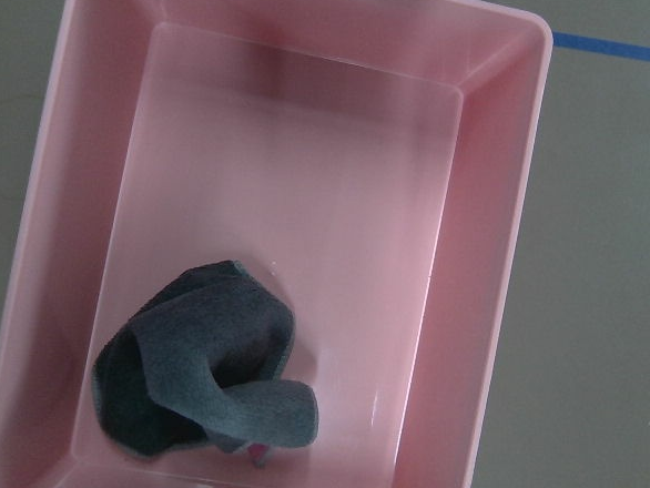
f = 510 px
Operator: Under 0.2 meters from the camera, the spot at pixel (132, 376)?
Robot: No
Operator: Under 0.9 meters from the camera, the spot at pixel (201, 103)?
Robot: Yes
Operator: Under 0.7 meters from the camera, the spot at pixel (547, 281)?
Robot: Yes
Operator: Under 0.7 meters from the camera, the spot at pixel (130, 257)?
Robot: Yes
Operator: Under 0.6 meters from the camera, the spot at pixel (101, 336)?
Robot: Yes
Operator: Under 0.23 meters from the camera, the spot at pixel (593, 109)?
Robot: No
